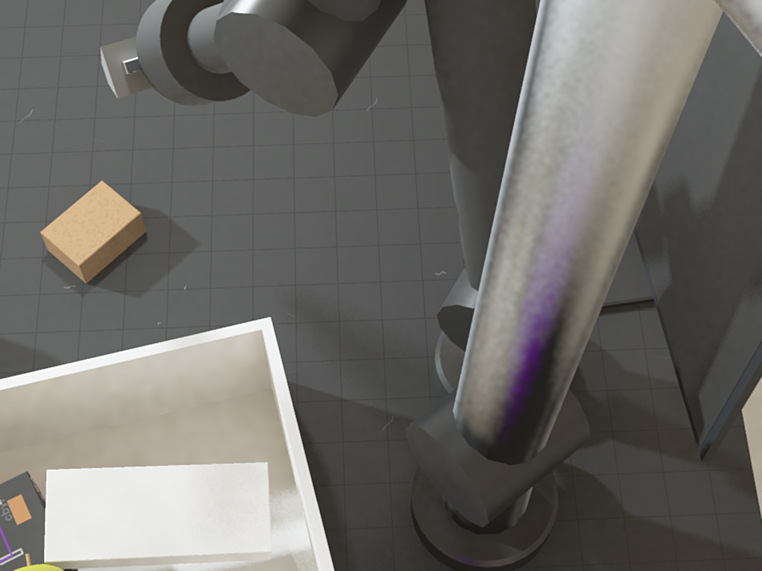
[INFO] distance the surface at x=37, y=316 to the box located at x=94, y=231: 9 cm
[INFO] 3D distance between the surface at x=26, y=518 and the surface at x=683, y=556: 53 cm
[INFO] depth at the box located at x=94, y=231: 122 cm
[INFO] nearest pick (the surface at x=725, y=20, the surface at x=492, y=565): the surface at x=725, y=20
[INFO] camera range to the surface at x=37, y=316: 122 cm
[INFO] camera range to the surface at x=222, y=412: 117 cm
